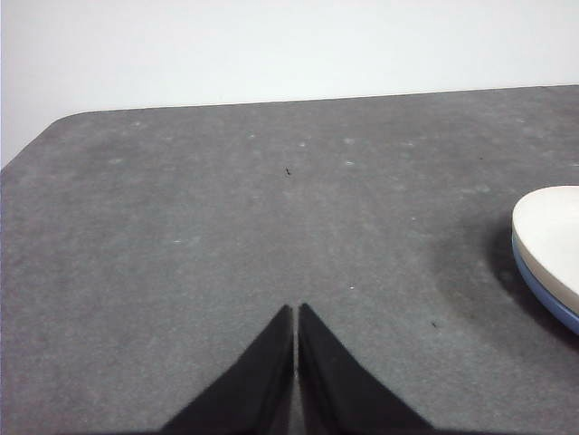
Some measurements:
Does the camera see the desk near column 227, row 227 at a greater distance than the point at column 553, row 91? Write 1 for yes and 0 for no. 0
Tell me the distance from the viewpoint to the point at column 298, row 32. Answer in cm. 65.5 cm
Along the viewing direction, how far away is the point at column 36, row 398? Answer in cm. 23.6 cm
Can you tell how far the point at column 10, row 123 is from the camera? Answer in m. 0.674 m
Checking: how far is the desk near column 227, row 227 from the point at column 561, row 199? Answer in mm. 292 mm
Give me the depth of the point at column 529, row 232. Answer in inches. 13.1 in
